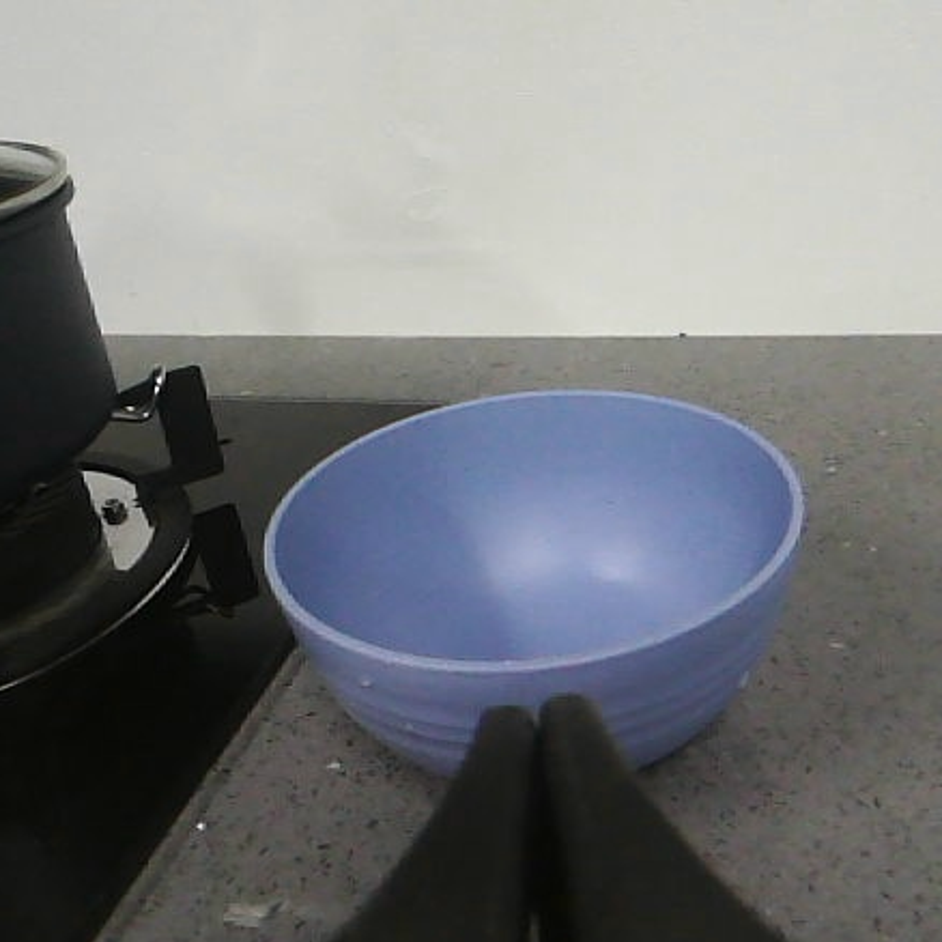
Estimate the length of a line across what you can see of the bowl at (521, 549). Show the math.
Actual size: about 12.8 cm
Edge pixels: (273, 592), (793, 569)
Apparent size = sqrt((793 - 273)^2 + (592 - 569)^2) = 521 px
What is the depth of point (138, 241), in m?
0.623
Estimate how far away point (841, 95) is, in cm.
51.8
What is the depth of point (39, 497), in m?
0.371
